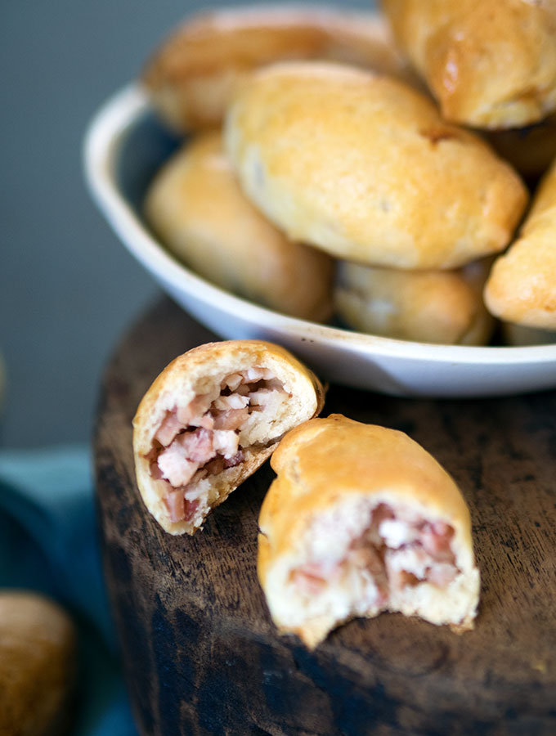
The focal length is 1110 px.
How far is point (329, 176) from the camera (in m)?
0.316
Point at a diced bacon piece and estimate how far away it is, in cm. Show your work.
Pixel: (177, 465)
Edges: (168, 447), (186, 483)
Size in pixels = √((186 - 168)² + (483 - 447)²) = 40 px
True size ≈ 1.0 cm
Distance = focal length · true size / size in pixels = 1110 · 1.0 / 40 = 27.8 cm
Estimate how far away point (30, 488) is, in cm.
41.0
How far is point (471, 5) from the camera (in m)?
0.322
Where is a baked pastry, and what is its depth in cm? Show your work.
Pixel: (369, 169)
Edges: (230, 110), (512, 231)
Size in pixels = √((512 - 230)² + (231 - 110)²) = 307 px
True size ≈ 8.9 cm
Distance = focal length · true size / size in pixels = 1110 · 8.9 / 307 = 32.2 cm
